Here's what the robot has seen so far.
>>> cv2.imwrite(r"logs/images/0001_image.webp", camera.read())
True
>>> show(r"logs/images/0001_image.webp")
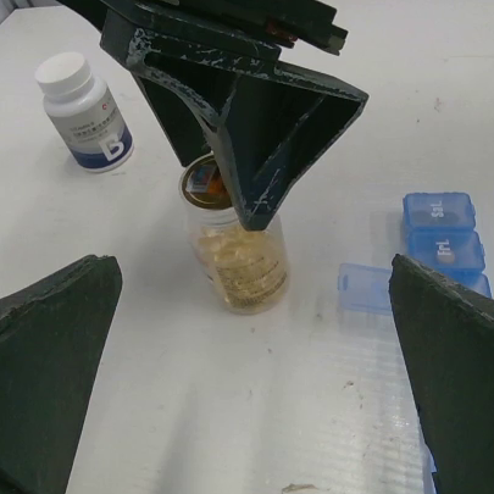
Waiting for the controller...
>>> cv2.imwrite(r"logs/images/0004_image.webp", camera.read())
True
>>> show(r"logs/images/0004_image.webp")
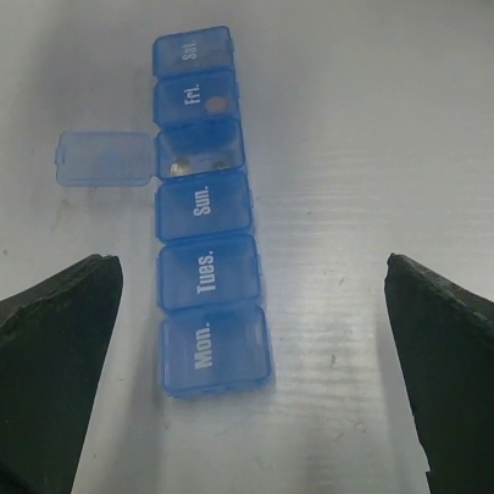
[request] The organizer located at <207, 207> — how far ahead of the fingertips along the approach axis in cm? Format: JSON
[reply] {"result_cm": 4.1}
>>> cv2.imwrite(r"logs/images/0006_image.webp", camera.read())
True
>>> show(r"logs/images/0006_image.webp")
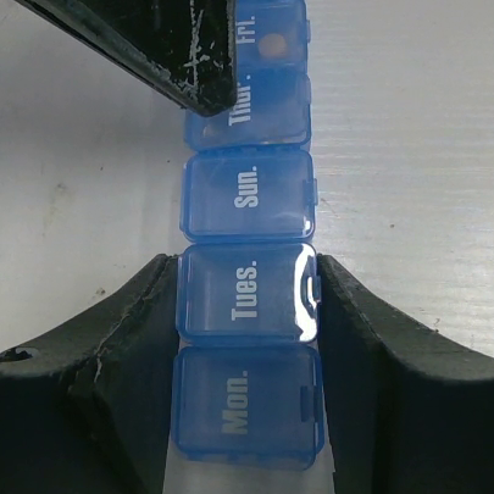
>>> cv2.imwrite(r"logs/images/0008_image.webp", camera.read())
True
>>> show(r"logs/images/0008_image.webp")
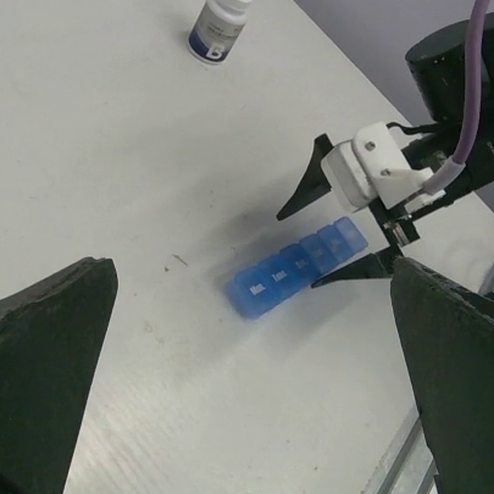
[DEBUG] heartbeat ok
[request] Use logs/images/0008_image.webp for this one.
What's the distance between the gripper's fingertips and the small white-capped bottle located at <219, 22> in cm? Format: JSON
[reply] {"result_cm": 44.0}
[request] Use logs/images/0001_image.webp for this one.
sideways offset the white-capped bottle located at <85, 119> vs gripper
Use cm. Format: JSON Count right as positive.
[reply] {"right_cm": -12.5}
